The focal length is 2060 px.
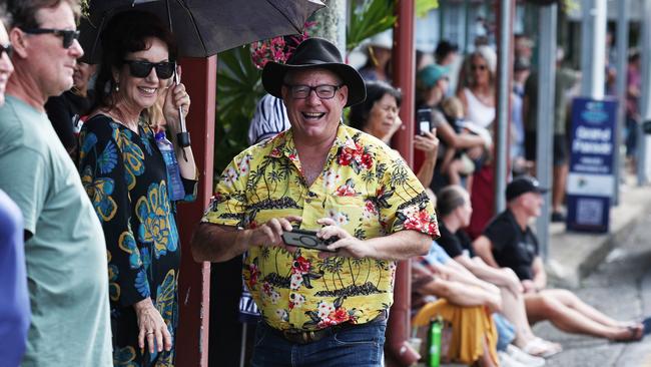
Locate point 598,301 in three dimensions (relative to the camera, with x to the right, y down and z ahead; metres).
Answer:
(2.25, 0.97, 16.96)

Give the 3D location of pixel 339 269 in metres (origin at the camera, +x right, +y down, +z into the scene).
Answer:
(0.04, 0.28, 6.74)

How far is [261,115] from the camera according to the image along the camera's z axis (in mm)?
9422

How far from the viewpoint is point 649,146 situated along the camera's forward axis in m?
32.6

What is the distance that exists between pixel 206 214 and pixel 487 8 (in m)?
19.4

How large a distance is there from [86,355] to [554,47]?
1442cm

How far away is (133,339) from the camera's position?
6621 millimetres

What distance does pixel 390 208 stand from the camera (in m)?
6.81

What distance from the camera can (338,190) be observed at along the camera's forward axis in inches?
267

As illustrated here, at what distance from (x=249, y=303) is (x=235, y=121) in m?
2.04

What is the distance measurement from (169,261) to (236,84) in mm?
4284

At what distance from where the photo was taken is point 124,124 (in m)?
6.79

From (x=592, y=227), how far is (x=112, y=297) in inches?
623

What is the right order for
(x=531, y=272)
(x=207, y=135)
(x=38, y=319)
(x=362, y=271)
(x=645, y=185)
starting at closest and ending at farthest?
(x=38, y=319) → (x=362, y=271) → (x=207, y=135) → (x=531, y=272) → (x=645, y=185)

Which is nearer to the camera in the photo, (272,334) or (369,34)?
(272,334)

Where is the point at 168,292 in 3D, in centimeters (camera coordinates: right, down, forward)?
(-53, 37, 693)

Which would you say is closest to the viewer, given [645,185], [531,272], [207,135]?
[207,135]

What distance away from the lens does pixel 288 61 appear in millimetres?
7113

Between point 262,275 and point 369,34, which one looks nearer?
point 262,275

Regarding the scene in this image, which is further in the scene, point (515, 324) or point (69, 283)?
point (515, 324)

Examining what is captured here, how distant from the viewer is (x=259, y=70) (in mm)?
10603

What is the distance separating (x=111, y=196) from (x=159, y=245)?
1.20ft

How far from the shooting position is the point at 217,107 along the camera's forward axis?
36.2 feet
